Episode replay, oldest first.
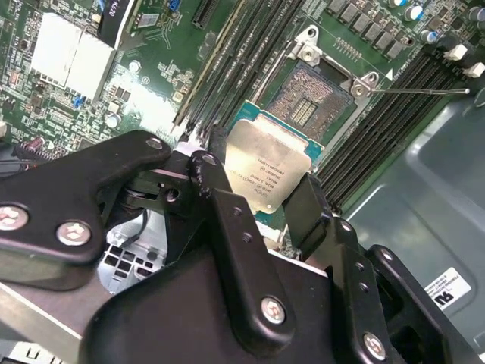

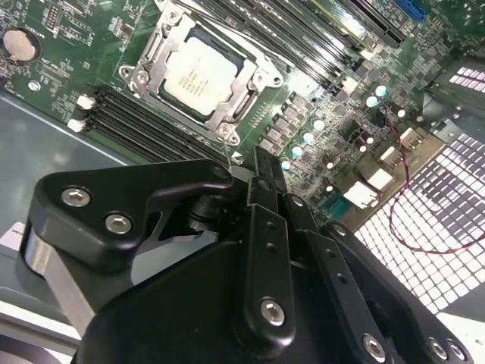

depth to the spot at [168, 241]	103 mm
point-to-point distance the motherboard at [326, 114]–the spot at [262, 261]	186 mm
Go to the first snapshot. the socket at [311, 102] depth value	226 mm
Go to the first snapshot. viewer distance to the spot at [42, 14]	196 mm
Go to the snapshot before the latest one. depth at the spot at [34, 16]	197 mm
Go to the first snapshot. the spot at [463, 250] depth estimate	171 mm
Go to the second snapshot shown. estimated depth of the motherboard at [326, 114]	236 mm
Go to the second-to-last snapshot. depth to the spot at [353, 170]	253 mm
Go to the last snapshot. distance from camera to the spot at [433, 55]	215 mm
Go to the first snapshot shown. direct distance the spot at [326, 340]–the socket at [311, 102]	186 mm
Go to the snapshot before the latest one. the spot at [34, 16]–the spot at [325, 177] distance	243 mm
